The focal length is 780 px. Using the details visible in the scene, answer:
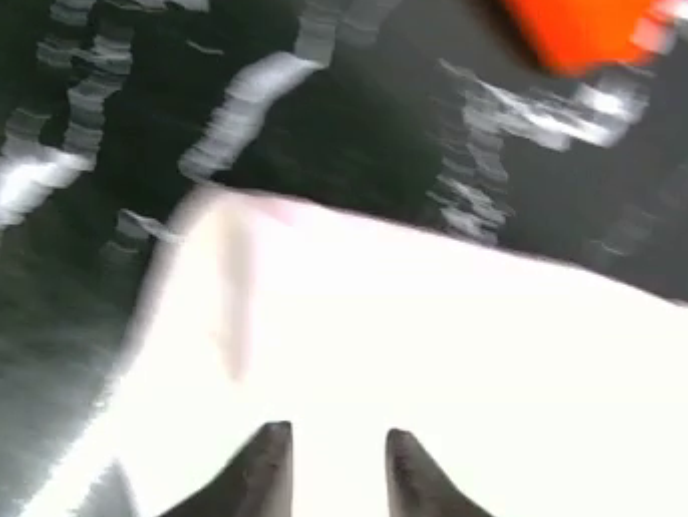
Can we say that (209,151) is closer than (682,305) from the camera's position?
Yes

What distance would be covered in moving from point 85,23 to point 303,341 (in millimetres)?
111

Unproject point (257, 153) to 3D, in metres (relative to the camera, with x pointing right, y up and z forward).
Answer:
(-0.026, 0.031, 0.239)

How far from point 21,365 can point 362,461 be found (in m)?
0.114

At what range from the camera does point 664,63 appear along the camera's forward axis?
0.293 meters

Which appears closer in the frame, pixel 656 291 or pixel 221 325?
pixel 221 325

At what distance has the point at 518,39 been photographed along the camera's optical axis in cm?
26.8

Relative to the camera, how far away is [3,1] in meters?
0.208

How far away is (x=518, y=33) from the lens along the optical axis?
267mm

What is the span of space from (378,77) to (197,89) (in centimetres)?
5.7

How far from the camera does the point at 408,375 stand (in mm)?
263

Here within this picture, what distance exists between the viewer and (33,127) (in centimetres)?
21.4

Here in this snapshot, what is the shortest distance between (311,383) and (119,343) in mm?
63

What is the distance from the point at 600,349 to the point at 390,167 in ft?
0.352

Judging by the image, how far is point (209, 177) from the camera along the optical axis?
23.4cm

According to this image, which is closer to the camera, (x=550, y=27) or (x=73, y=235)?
(x=73, y=235)

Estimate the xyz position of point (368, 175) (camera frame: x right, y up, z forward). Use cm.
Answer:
(0.8, 2.6, 25.3)

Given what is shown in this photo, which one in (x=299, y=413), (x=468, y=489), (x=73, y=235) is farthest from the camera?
(x=468, y=489)

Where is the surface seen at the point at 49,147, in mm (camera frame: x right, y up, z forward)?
(-80, 30, 216)

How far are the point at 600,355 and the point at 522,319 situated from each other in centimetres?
4.0

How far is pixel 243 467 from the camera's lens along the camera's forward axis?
4.57 inches

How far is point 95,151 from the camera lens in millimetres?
220

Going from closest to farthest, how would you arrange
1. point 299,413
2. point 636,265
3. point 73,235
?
point 73,235 < point 299,413 < point 636,265
